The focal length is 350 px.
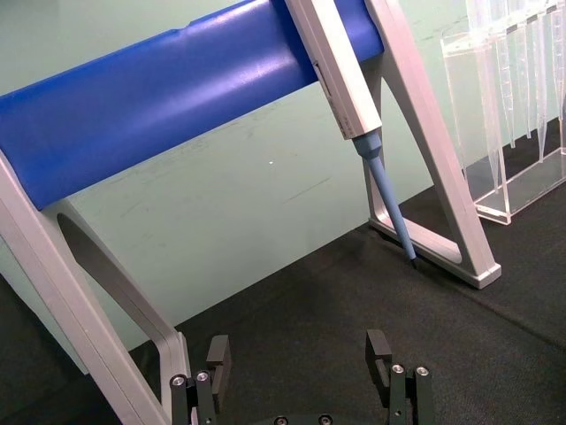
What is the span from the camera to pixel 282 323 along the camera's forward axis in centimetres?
35.0

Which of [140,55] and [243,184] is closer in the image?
[140,55]

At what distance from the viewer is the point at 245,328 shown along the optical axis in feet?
1.203

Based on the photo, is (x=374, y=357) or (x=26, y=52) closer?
(x=374, y=357)

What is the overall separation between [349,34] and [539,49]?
25.8cm

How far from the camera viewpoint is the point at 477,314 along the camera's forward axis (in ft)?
0.905

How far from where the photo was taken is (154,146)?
0.230 meters

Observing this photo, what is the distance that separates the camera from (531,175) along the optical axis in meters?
0.387

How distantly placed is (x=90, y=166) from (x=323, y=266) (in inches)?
10.61

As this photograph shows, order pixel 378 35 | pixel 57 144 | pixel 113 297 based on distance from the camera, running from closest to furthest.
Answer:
pixel 57 144
pixel 378 35
pixel 113 297

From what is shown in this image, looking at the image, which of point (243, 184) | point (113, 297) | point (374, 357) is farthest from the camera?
point (243, 184)

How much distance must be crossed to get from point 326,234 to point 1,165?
67.7 centimetres

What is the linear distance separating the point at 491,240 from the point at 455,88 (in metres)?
0.152

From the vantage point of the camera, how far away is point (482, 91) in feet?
1.019

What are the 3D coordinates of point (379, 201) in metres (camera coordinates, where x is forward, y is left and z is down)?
(0.422, -0.116, -0.007)

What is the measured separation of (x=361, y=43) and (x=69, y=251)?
249mm

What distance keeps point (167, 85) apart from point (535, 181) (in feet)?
1.277

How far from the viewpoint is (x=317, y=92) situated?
70.4 cm

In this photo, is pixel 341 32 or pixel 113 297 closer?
pixel 341 32

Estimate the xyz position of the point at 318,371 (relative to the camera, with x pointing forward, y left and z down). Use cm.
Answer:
(28.5, -2.8, 13.5)

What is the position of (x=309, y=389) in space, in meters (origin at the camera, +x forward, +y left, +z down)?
(0.273, -0.020, 0.143)

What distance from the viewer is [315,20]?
0.217 m

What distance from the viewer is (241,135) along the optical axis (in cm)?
67.9
